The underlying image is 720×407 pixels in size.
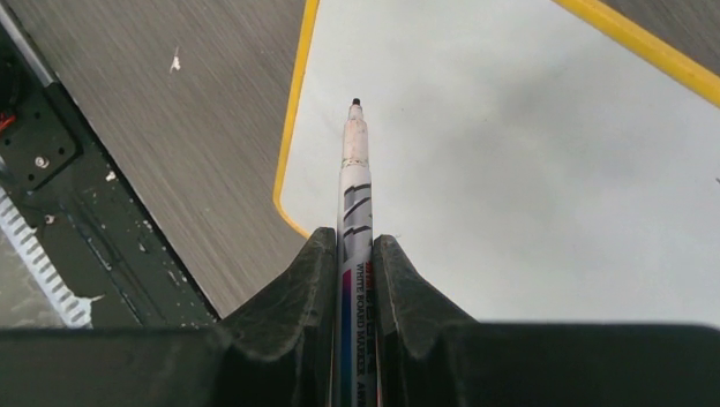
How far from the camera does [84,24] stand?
0.440 meters

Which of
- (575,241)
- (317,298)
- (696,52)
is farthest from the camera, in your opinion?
(696,52)

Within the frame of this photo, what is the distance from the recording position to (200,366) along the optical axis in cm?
3.5

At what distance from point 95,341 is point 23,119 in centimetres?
51.1

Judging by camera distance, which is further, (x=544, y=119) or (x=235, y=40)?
(x=235, y=40)

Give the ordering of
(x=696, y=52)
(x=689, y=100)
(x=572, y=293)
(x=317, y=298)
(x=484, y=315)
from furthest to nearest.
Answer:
(x=696, y=52)
(x=484, y=315)
(x=572, y=293)
(x=689, y=100)
(x=317, y=298)

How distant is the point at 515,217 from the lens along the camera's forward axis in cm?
24.3

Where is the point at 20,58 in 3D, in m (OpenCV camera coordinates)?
(-0.308, -0.132, 0.446)

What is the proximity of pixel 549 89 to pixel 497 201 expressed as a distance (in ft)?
0.243

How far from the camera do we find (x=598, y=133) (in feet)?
0.599

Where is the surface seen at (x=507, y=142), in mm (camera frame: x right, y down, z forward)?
(62, -26, 209)

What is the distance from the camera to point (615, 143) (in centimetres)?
18.3

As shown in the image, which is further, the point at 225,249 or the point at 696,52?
the point at 225,249

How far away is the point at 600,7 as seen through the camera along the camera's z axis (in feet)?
0.502

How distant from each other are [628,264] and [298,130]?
0.184 metres

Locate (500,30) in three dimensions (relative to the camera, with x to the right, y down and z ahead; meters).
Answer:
(0.049, -0.060, 0.170)

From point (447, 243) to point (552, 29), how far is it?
0.498 ft

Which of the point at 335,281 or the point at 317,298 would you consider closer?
the point at 317,298

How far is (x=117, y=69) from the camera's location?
17.25 inches

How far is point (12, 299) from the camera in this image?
474 millimetres

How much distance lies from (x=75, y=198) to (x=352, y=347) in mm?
431

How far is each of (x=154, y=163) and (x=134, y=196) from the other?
0.037 m

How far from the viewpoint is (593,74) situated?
0.544 ft
